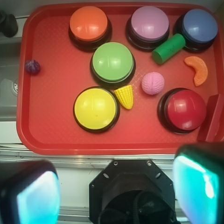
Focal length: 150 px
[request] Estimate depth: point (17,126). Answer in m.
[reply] approx. 0.284 m
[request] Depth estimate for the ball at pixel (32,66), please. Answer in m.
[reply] approx. 0.282 m
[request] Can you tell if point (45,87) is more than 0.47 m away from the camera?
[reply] no
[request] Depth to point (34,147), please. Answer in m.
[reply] approx. 0.284 m
